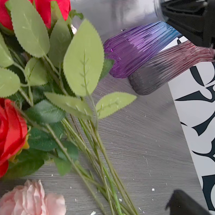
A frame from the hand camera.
The distance from the camera to the spot at pixel column 13, row 148 is 6 in.
The spot at pixel column 118, row 168 sits 15 in from the camera.
Looking at the spot at pixel column 199, row 20 and the spot at pixel column 131, row 38, the camera sits closer to the spot at pixel column 199, row 20.
The z-distance from the camera to the spot at pixel column 32, row 159 is 8 in.
The distance between the lens and the spot at pixel column 211, row 115 is 33 in.
The spot at pixel column 44, row 130 is at a depth of 7 in.
